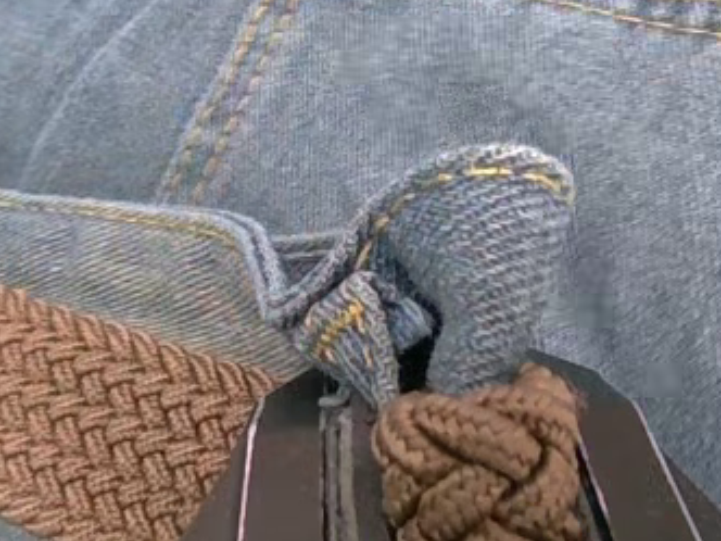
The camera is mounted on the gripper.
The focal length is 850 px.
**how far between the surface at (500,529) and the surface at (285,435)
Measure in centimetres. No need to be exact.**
2 centimetres

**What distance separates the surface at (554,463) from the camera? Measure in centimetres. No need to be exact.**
6 centimetres

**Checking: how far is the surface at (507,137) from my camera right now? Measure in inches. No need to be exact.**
5 inches

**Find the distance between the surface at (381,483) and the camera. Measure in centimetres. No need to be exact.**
7 centimetres

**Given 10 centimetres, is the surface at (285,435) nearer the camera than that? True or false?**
true

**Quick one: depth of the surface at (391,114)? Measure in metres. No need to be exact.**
0.13 metres

